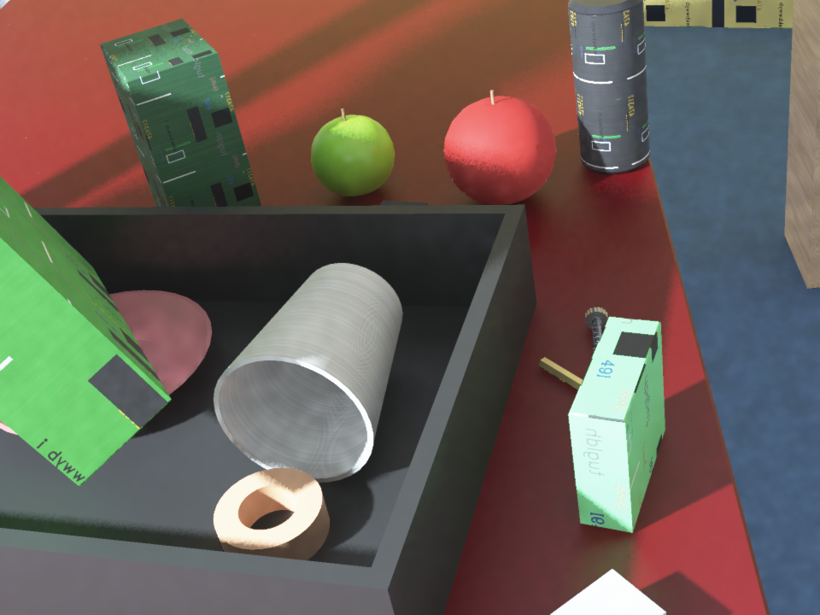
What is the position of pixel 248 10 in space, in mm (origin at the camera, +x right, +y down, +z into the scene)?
(-195, -358, 1289)

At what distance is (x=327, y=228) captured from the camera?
0.698 meters

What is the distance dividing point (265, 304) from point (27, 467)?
19.3cm

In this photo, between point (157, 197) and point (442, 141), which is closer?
point (157, 197)

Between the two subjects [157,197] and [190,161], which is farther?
[157,197]

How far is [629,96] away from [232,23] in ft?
2.070

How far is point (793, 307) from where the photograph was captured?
1.975m

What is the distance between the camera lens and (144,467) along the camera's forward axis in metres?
0.628

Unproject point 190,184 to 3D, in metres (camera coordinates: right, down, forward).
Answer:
(-0.161, -0.090, 0.782)

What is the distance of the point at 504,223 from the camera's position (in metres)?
0.645

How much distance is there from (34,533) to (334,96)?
24.91 inches

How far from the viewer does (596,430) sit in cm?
49.8

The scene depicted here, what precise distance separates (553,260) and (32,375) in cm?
38.2

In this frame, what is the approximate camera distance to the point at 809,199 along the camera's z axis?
192.0cm

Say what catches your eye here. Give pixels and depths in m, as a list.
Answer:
- box (618, 423): 0.489 m
- cup (299, 401): 0.628 m

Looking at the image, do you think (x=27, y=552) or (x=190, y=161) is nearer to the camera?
(x=27, y=552)

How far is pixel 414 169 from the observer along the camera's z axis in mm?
883

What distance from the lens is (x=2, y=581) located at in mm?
507
